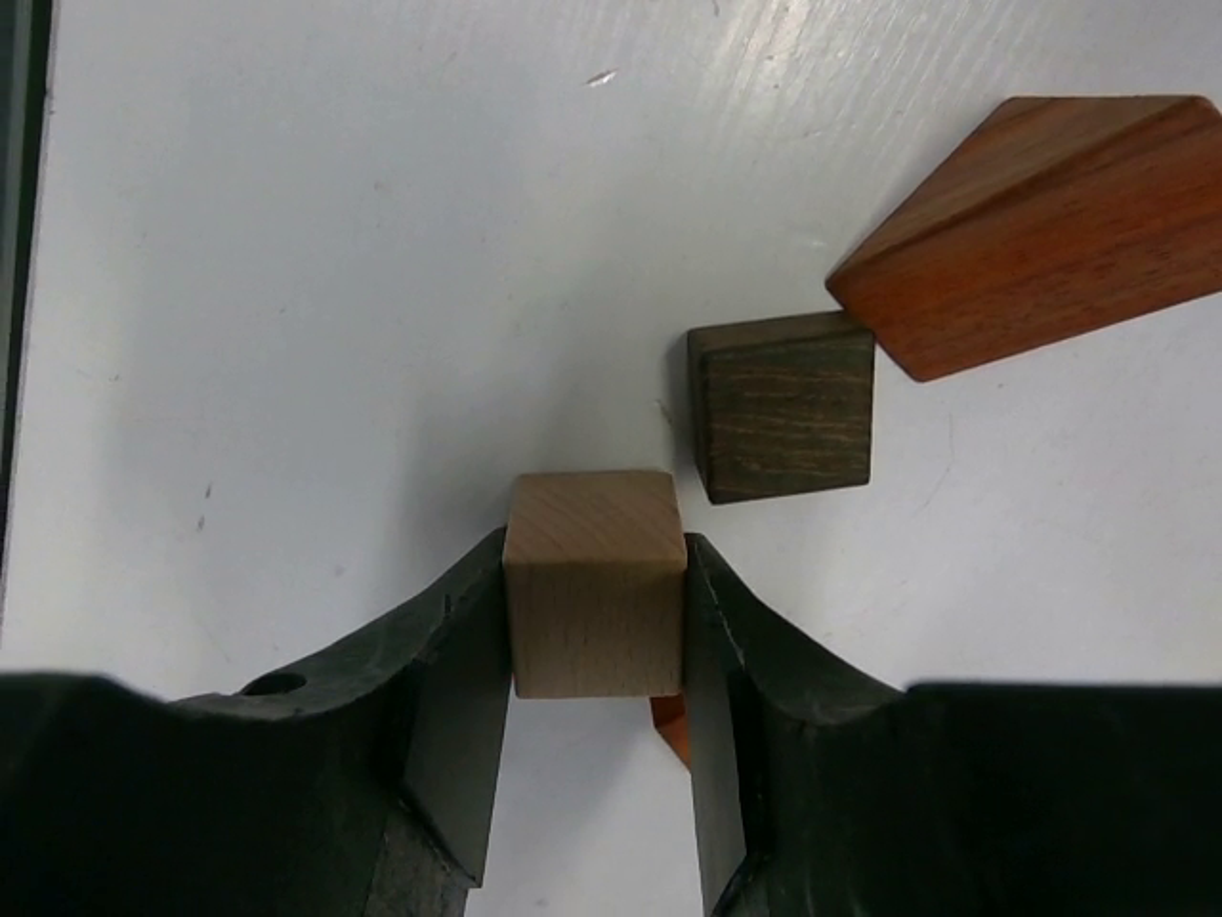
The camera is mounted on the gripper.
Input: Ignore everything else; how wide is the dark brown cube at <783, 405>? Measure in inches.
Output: about 1.3 inches
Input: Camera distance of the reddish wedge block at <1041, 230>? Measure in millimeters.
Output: about 106 millimeters
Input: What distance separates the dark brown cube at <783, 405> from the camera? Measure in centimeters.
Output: about 12.9 centimeters
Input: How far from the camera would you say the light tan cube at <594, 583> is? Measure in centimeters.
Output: about 12.4 centimeters
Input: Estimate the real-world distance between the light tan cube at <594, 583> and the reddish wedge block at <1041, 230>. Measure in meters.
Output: about 0.085 meters
